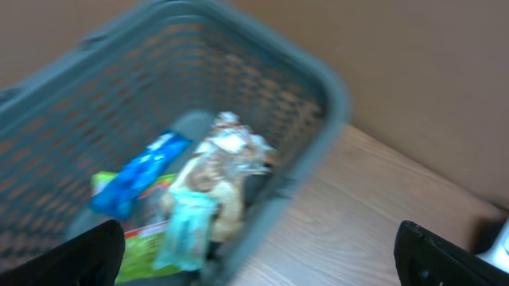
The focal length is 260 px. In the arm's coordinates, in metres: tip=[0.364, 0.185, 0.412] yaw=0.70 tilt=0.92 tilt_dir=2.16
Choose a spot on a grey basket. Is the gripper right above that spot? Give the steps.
Grey basket: pixel (183, 62)
Where the gripper would land: (230, 255)
Error right in the image ≈ -0.089 m
Error up in the image ≈ 0.305 m
Image right, in the arm's axes = (cos(yaw), sin(yaw)) = (cos(0.70), sin(0.70)) = (0.765, 0.644)
Image up, in the arm's axes = (-sin(yaw), cos(yaw)) = (-0.644, 0.765)
Move = error right × image right + error up × image up = -0.089 × (0.765, 0.644) + 0.305 × (-0.644, 0.765) = (-0.265, 0.176) m
New position = tip + move = (0.364, 0.185) + (-0.265, 0.176) = (0.099, 0.361) m
Distance to move = √((-0.265)² + 0.176²) = 0.318 m
Lined up (within 0.02 m)? 0.318 ≥ 0.02, so no
